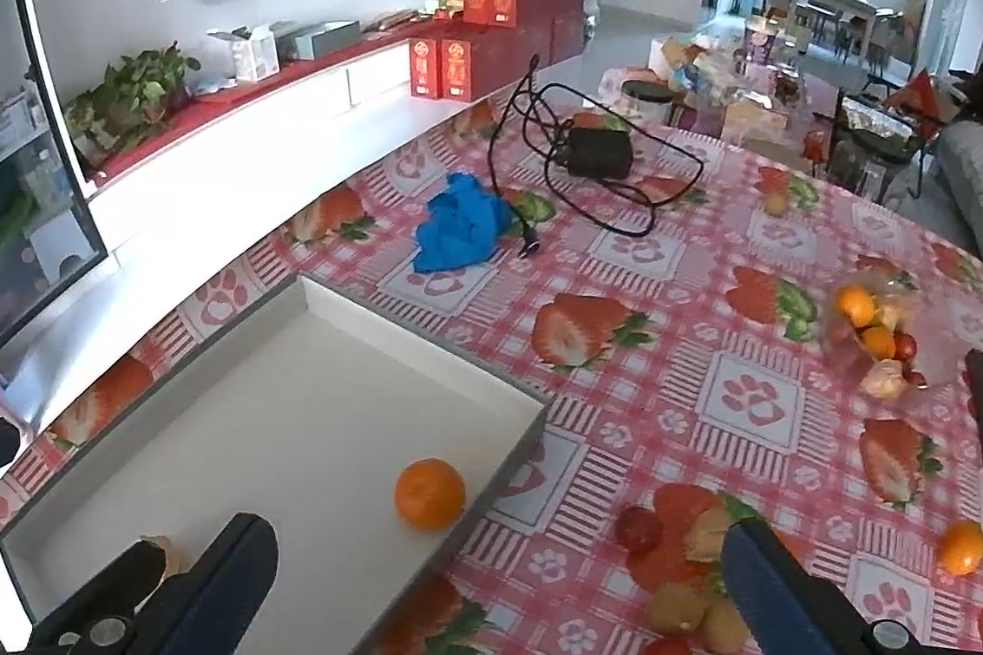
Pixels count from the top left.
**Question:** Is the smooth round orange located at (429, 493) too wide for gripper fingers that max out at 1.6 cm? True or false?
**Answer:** True

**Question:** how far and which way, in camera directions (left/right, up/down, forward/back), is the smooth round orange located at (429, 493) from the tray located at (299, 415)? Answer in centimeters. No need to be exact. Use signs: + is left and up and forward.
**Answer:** -9, -3, -6

